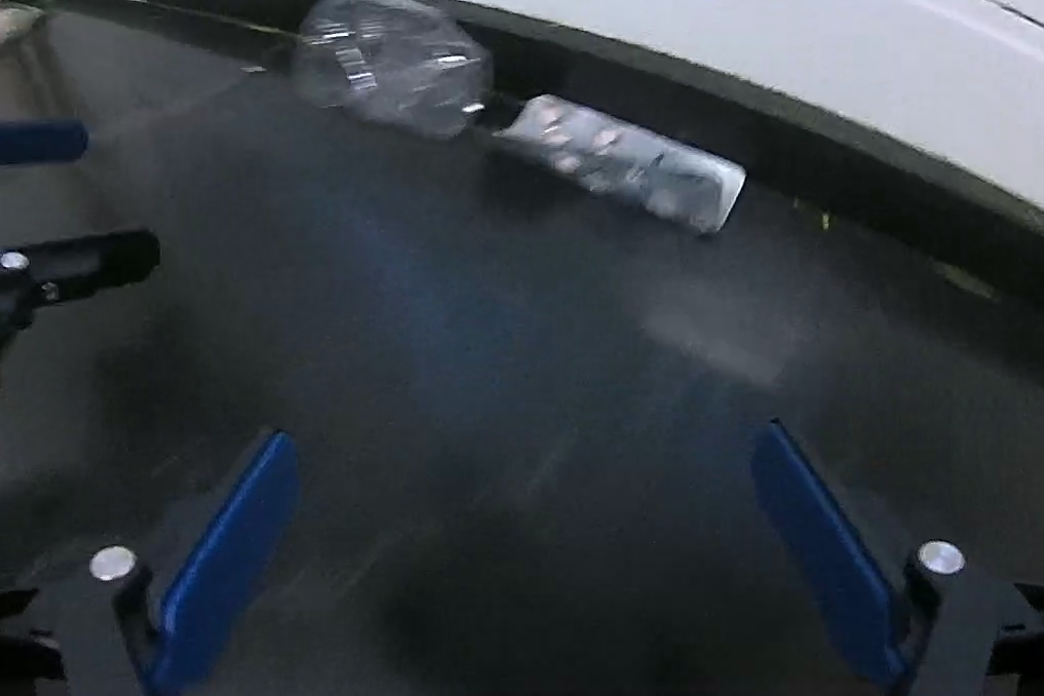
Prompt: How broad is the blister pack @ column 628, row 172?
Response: 3.2 cm.

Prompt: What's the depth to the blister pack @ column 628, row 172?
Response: 24.2 cm.

